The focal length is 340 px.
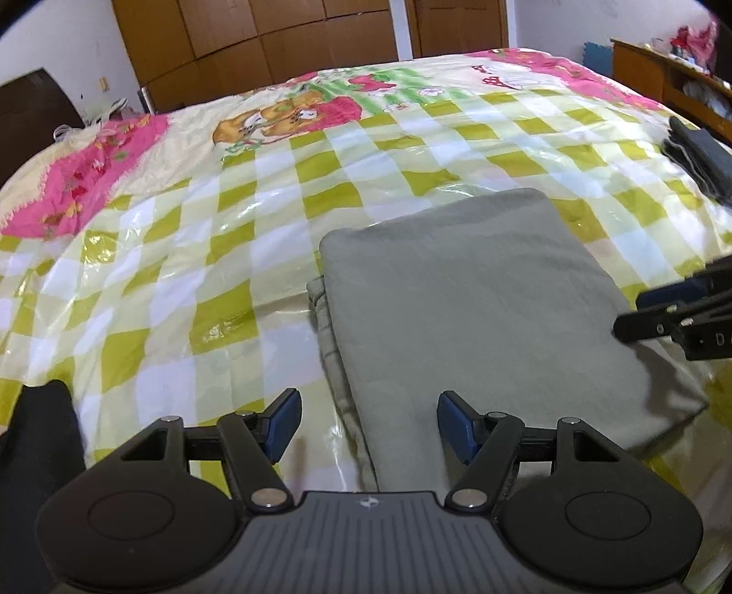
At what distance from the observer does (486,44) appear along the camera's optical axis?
2.085 meters

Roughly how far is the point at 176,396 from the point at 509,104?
617mm

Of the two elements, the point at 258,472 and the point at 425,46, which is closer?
the point at 258,472

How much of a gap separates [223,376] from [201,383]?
0.061 ft

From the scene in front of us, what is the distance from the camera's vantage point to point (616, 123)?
1.286 feet

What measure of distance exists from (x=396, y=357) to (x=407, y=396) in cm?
2.2

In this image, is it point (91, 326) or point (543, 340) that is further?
point (91, 326)

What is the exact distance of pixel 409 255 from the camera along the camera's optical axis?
0.220m

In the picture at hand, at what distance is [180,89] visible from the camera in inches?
61.47

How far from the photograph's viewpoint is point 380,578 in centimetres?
4.1

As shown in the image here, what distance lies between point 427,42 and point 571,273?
2.886 m

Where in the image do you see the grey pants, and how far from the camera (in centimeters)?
(494, 311), 19.1 centimeters

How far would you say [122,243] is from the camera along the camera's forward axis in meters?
0.382

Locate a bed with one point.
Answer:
[320, 192]

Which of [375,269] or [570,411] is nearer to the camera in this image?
[570,411]

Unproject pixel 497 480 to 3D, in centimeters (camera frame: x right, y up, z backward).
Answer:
(2.8, -3.5, -6.5)

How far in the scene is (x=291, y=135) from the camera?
0.506 metres

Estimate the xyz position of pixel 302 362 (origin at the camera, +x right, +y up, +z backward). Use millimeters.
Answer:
(-44, -28, -222)

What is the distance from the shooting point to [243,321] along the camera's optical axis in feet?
0.821
